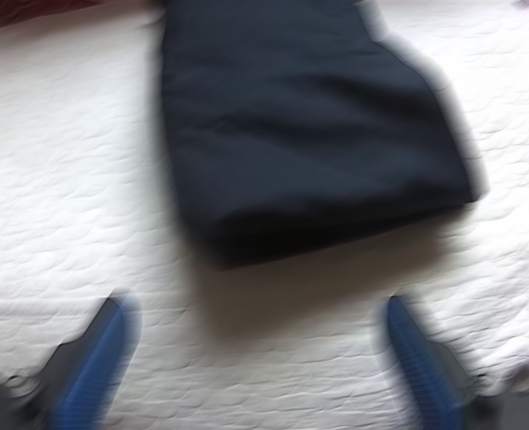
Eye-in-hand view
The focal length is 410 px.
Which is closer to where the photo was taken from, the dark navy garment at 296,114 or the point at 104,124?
the dark navy garment at 296,114
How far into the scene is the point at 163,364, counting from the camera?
23.3 cm
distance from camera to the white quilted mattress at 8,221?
28.0 cm
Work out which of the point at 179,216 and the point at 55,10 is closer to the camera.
the point at 179,216
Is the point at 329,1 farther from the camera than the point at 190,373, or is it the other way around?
the point at 329,1
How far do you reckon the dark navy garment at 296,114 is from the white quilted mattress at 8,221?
23.5 cm
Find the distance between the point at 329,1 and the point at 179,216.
24.8 cm
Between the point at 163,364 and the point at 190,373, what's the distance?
1.7 cm
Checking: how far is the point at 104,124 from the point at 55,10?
35.3 cm
